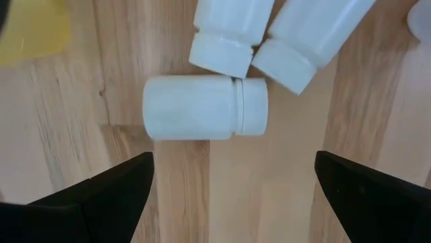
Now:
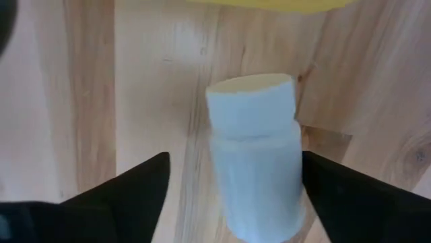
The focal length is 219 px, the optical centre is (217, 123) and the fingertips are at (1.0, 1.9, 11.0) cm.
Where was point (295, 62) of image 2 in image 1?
[93, 83]
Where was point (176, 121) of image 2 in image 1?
[29, 138]
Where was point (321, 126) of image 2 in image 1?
[128, 123]
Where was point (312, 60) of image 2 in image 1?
[103, 81]
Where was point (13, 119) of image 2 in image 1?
out of view
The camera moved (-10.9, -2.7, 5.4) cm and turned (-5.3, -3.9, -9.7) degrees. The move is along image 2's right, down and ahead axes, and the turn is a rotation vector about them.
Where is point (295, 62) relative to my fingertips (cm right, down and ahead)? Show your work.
In image 1: (93, 83)
Lens distortion: small
Corrected for the turn = (93, 83) rotated by (5.3, 3.9, 9.7) degrees = (119, 44)
Disparity in x = 119 − 295 = -176 px
Pixels from centre = 119 − 217 = -98 px
Depth = (focal length × move right − pixels from centre × move ahead) ÷ disparity = (219 × (-10.9) − (-98) × 5.4) ÷ (-176) = (-2387.1 − (-529.2)) ÷ (-176) = -1857.9 ÷ (-176) = 10.6 cm
Right of the camera = (x − centre x) × depth ÷ focal length = (295 − 217) × 10.6 ÷ 219 = 3.8 cm
Down from the camera = (y − centre y) × depth ÷ focal length = (62 − 123) × 10.6 ÷ 219 = -3.0 cm
From the fingertips = (right, down, depth) − fingertips = (3.8, -3.0, 10.6) − (1.0, 1.9, 11.0) = (2.8, -4.9, -0.4) cm
Between the fingers? no
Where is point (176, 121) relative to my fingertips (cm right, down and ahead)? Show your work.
In image 1: (29, 138)
Lens distortion: small
Corrected for the turn = (29, 138) rotated by (5.3, 3.9, 9.7) degrees = (55, 88)
Disparity in x = 55 − 176 = -121 px
Pixels from centre = 55 − 217 = -162 px
Depth = (focal length × move right − pixels from centre × move ahead) ÷ disparity = (219 × (-10.9) − (-162) × 5.4) ÷ (-121) = (-2387.1 − (-874.8)) ÷ (-121) = -1512.3 ÷ (-121) = 12.5 cm
Right of the camera = (x − centre x) × depth ÷ focal length = (176 − 217) × 12.5 ÷ 219 = -2.3 cm
Down from the camera = (y − centre y) × depth ÷ focal length = (121 − 123) × 12.5 ÷ 219 = -0.1 cm
From the fingertips = (right, down, depth) − fingertips = (-2.3, -0.1, 12.5) − (1.0, 1.9, 11.0) = (-3.3, -2.0, 1.5) cm
Between the fingers? no
